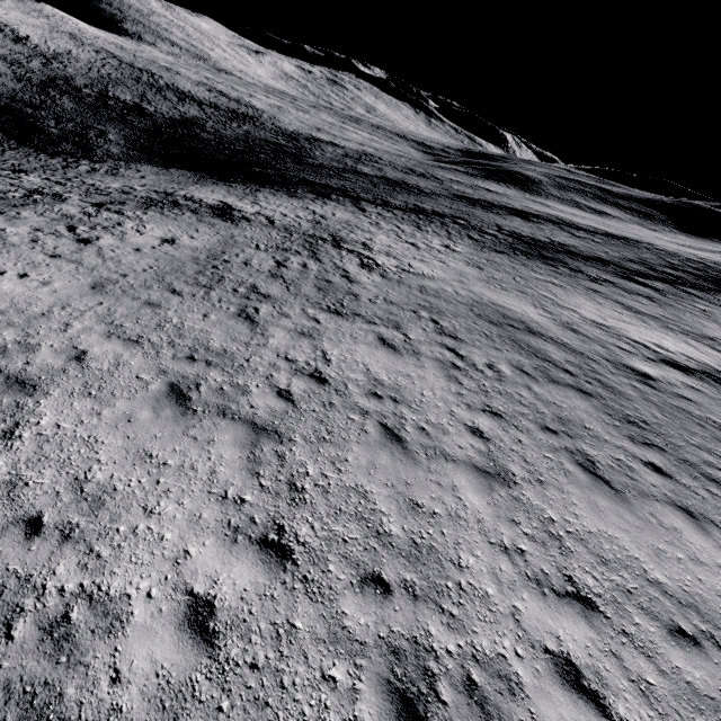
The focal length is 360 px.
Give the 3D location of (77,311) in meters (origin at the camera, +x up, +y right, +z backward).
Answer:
(1.17, -6.78, -8.62)

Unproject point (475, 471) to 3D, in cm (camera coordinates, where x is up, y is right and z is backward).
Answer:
(-204, 212, -663)

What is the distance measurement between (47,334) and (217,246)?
9825 millimetres

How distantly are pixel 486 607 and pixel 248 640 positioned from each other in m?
2.84

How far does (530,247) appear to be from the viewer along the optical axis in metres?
30.7

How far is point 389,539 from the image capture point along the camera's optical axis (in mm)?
5035

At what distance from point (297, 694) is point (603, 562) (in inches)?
187

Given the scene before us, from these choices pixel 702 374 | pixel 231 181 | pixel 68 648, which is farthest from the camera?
pixel 231 181

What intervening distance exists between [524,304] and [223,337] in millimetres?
14368

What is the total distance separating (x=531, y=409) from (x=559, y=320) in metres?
9.36

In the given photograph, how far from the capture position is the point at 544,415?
891 centimetres

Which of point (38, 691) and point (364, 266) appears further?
point (364, 266)

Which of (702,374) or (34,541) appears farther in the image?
(702,374)

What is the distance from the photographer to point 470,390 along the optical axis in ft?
30.2

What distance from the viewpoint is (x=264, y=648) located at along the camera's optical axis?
3.65 metres

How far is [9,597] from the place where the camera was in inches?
140

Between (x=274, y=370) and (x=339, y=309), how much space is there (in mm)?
4696

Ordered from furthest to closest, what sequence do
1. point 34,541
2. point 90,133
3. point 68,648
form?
point 90,133
point 34,541
point 68,648

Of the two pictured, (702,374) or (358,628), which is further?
(702,374)

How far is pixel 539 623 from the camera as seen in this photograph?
176 inches

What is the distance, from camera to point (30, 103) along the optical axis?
51844mm

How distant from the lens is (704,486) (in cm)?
779

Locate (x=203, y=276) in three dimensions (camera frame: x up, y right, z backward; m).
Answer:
(2.89, -5.42, -12.43)
